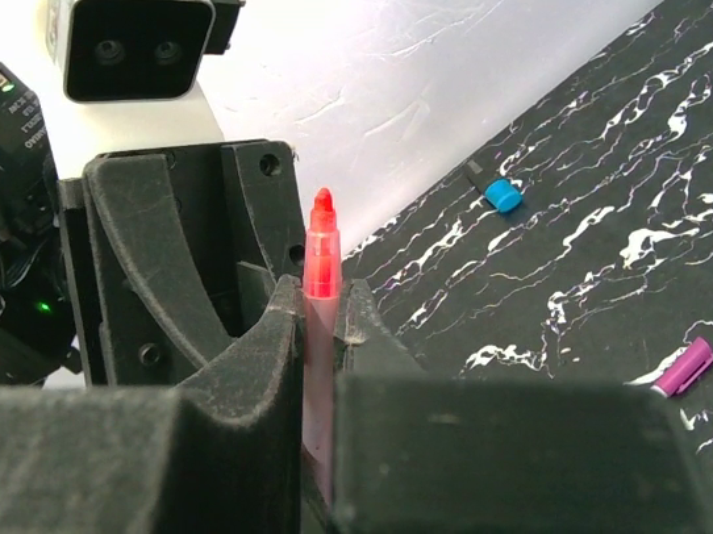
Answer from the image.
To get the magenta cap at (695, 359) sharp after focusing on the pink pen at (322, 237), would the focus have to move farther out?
yes

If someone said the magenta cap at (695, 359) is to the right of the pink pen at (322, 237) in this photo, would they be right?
yes

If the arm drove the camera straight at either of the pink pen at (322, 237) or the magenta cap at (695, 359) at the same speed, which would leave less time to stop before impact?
the pink pen

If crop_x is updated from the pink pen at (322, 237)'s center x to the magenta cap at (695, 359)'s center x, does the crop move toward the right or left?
right

